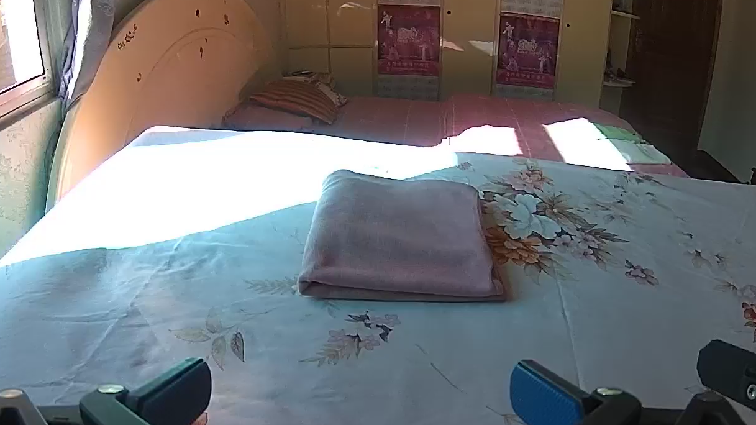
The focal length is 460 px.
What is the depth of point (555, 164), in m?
0.883
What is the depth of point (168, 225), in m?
0.681
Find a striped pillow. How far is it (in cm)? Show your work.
Position in the image: (299, 97)
Opposite edges: (262, 88), (337, 108)
Size in the image = √((337 - 262)² + (108 - 88)²) = 78 px
Actual size ≈ 36.8 cm
Depth = focal length · actual size / size in the image = 460 · 36.8 / 78 = 217.0 cm
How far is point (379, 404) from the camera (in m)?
0.408
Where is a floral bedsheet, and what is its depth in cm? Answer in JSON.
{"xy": [172, 256], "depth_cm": 61.5}
